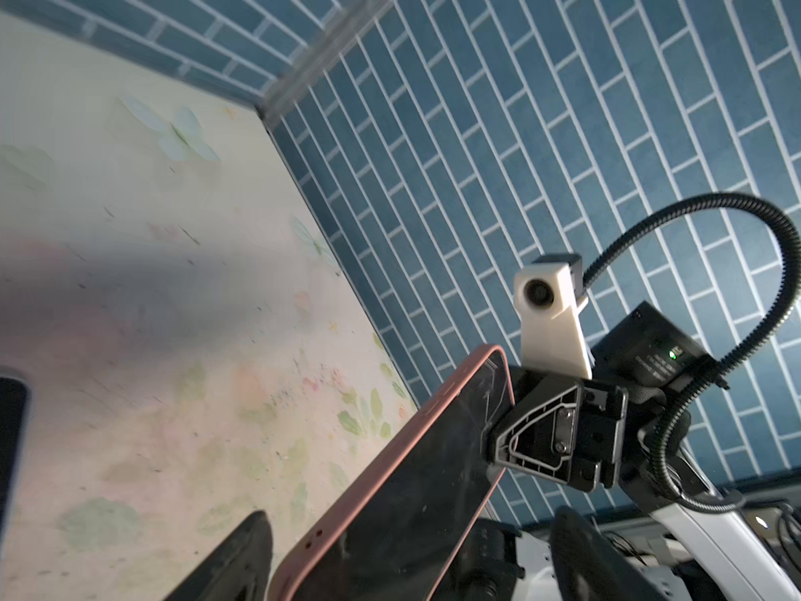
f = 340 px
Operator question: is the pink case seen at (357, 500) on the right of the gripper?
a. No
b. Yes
a
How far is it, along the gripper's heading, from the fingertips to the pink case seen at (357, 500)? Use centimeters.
1.6 centimeters
